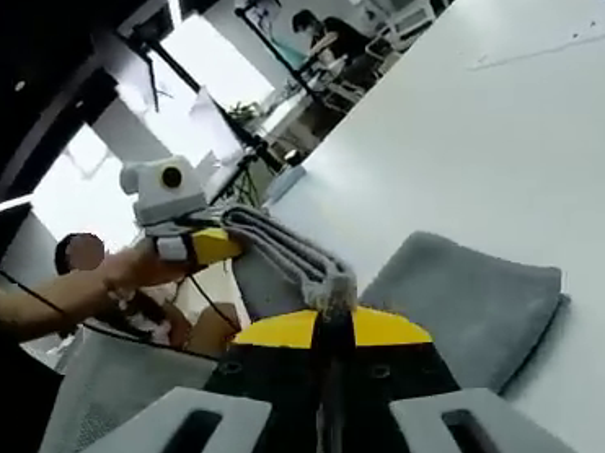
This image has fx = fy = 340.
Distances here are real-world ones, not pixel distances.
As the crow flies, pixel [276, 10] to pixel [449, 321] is 197 centimetres.
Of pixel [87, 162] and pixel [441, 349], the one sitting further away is pixel [87, 162].
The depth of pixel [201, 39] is 412 centimetres.
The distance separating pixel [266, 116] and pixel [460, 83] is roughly 299 centimetres.
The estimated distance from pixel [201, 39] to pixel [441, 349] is 494 centimetres.
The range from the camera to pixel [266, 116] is 329 centimetres.
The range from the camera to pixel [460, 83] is 50 centimetres.
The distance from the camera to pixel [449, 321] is 24 centimetres.
